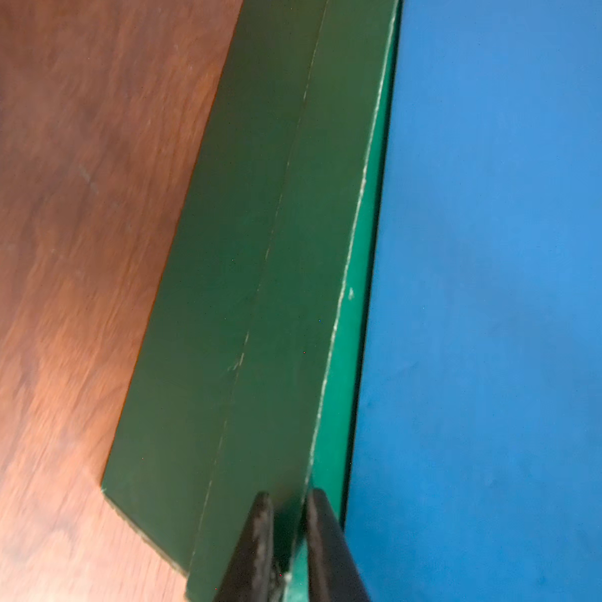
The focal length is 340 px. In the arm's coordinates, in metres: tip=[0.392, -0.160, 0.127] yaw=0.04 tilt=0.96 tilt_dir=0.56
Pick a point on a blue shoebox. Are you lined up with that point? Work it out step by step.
Blue shoebox: at (548, 313)
Going straight down, the gripper lands at: (184, 444)
Offset right in the picture ≈ 0.042 m
Offset up in the picture ≈ 0.048 m
Picture right, in the arm's axes = (cos(yaw), sin(yaw)) = (cos(0.04), sin(0.04)) = (0.999, 0.040)
Picture up, in the arm's axes = (-sin(yaw), cos(yaw)) = (-0.040, 0.999)
Move = offset right * picture right + offset up * picture up = 0.042 * (0.999, 0.040) + 0.048 * (-0.040, 0.999) = (0.040, 0.050) m
New position = tip + move = (0.392, -0.160) + (0.040, 0.050) = (0.432, -0.110) m
Distance to move = sqrt(0.040^2 + 0.050^2) = 0.064 m
Lined up (within 0.02 m)? 0.064 >= 0.02, so no
